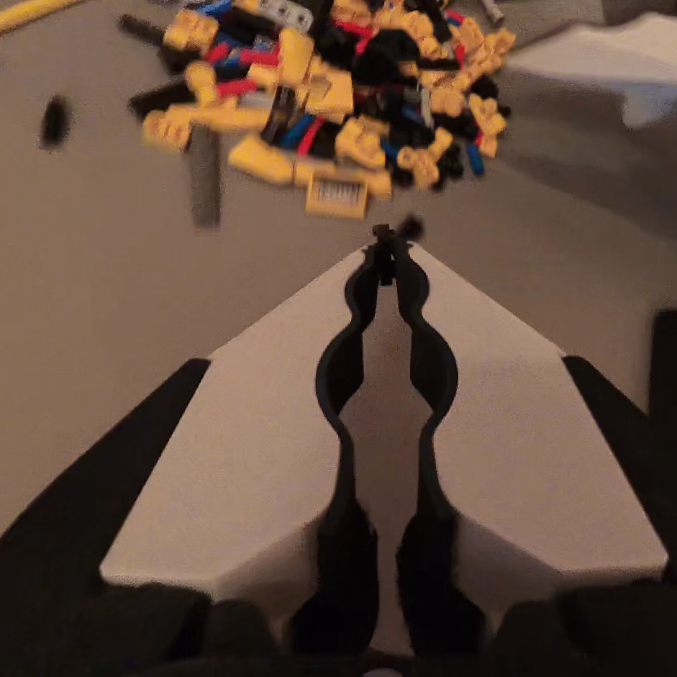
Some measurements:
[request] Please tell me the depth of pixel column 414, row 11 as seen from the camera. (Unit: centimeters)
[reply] The camera is separated from pixel column 414, row 11 by 25.8 cm.
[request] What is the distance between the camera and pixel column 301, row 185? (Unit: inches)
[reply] Pixel column 301, row 185 has a depth from the camera of 9.1 in.
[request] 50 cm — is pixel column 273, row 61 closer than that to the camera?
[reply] yes
